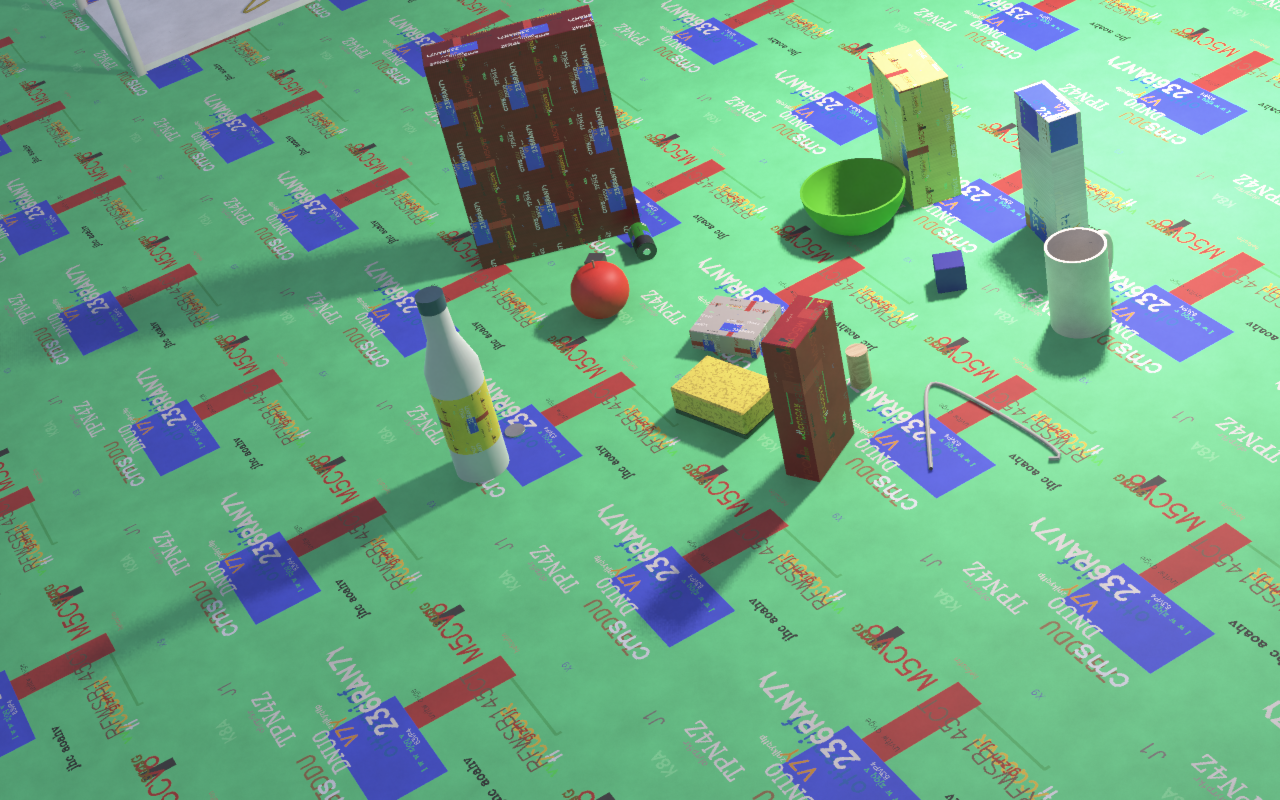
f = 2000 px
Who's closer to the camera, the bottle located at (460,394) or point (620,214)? the bottle located at (460,394)
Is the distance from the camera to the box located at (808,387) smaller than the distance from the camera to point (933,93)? yes
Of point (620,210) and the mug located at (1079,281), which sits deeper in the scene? point (620,210)
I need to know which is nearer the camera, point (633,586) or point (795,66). point (633,586)
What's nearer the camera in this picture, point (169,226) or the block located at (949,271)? the block located at (949,271)
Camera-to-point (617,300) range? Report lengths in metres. approximately 2.33 metres
